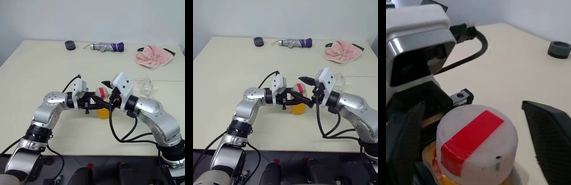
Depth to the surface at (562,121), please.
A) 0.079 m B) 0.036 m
A
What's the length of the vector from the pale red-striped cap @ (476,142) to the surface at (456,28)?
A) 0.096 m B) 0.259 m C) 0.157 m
A
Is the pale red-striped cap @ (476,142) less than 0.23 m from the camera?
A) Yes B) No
A
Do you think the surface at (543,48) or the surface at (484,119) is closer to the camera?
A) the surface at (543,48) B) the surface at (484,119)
B
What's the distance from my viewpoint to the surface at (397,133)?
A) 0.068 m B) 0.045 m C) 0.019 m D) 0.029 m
A
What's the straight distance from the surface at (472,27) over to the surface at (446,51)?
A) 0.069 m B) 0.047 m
B
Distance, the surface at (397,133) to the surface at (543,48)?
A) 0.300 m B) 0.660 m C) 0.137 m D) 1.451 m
B
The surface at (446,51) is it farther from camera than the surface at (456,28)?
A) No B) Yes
A
